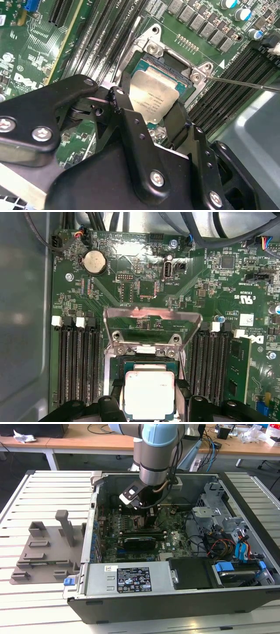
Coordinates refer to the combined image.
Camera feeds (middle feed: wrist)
farther item, the socket at pixel [131, 360] vs the surface at [72, 409]: The socket at pixel [131, 360].
depth to the surface at [51, 331]: 16.3 cm.
the cpu at pixel [148, 393] depth value: 14.3 cm.
viewer distance to the surface at [225, 272]: 16.3 cm.
range to the surface at [263, 237]: 14.4 cm.
range to the surface at [135, 410]: 14.5 cm.
